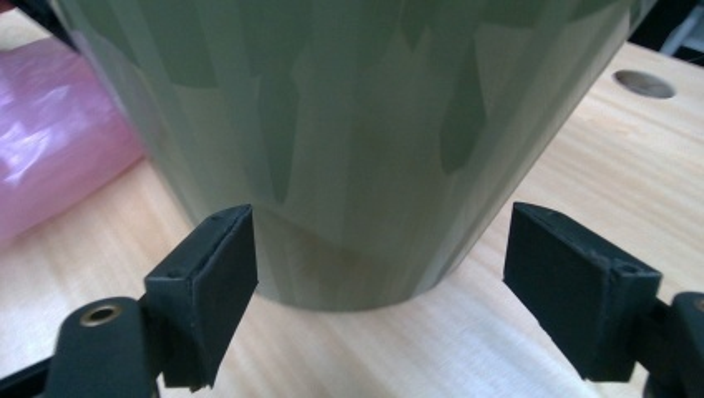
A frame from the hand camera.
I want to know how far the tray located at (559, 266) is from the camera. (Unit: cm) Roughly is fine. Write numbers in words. No tray in this image
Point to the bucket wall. (357, 125)
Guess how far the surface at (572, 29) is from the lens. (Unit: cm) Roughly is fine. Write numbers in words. Seven centimetres
